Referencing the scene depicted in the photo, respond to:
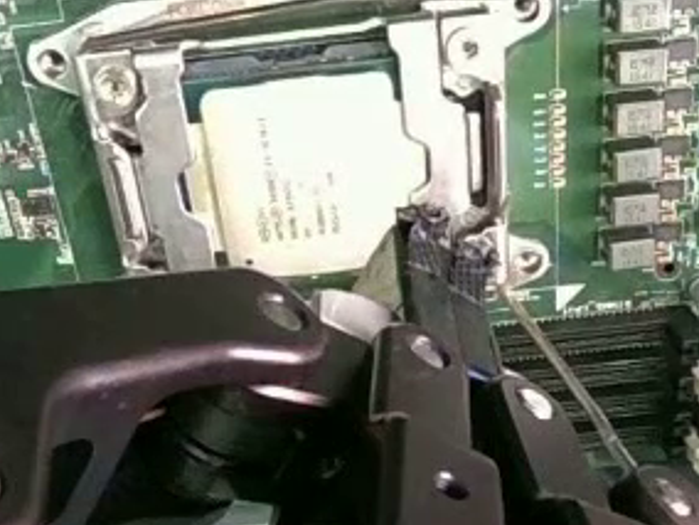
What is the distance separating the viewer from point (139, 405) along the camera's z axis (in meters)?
0.098

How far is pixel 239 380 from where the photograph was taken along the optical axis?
0.107m

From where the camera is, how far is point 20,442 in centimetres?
7.7

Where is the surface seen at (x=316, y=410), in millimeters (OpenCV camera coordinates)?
(-4, 17, 113)

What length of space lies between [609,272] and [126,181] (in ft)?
0.355

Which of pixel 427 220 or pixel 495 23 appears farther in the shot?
pixel 495 23

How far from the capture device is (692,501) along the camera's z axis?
121mm

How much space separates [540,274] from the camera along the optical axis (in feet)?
0.724

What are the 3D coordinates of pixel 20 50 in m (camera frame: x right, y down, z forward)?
(-0.065, -0.042, 0.195)

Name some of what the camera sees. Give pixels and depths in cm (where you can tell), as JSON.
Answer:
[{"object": "thin wire locking lever", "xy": [572, 378]}, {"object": "cpu cover", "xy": [139, 154], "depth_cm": 20.0}]

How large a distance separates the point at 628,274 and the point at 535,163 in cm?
3.6

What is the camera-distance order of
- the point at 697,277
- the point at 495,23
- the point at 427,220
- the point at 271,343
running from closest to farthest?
the point at 271,343
the point at 427,220
the point at 495,23
the point at 697,277

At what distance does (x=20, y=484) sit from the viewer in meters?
0.073

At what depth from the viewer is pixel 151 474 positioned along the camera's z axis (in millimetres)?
110

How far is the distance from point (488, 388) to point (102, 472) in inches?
2.16

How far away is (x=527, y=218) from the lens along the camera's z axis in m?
0.215

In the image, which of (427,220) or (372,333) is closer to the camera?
(372,333)

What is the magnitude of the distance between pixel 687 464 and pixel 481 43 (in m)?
0.120
